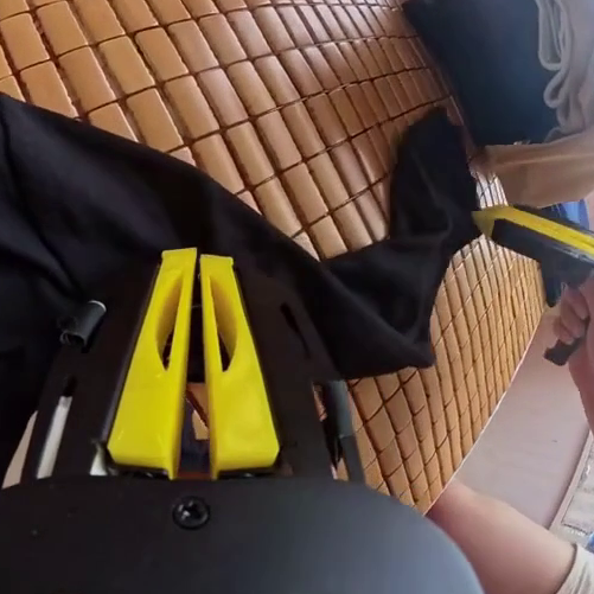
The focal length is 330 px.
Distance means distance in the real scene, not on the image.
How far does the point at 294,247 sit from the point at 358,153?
0.102 m

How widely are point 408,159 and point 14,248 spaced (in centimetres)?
29.2

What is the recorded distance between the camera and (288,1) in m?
0.197

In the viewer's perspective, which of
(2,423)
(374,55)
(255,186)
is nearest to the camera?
(2,423)

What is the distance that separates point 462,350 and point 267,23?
1.147 feet

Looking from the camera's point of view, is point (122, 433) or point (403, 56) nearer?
point (122, 433)

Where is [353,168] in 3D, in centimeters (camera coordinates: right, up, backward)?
(4.5, 9.2, -23.6)

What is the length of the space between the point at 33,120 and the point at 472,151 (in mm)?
429

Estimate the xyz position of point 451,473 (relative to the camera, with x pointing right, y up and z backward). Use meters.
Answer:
(0.195, -0.212, -0.365)

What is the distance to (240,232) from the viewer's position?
0.596 ft

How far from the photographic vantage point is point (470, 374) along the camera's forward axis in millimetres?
358

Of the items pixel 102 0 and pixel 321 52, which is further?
pixel 321 52

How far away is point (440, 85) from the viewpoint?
0.325 meters

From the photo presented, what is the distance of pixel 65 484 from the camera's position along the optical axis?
1.76 inches

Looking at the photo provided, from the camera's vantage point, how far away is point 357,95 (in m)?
0.239

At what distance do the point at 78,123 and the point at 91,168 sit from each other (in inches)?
0.96

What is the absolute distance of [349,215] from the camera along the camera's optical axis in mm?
234

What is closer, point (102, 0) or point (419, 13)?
point (102, 0)

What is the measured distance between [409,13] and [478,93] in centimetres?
11.8

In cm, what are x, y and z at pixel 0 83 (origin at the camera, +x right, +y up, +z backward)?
(-14.2, 10.5, -9.6)

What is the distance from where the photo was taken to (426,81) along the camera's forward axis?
307 mm

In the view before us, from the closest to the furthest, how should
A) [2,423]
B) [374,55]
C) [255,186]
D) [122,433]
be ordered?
[122,433] < [2,423] < [255,186] < [374,55]

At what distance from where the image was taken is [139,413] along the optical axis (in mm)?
65
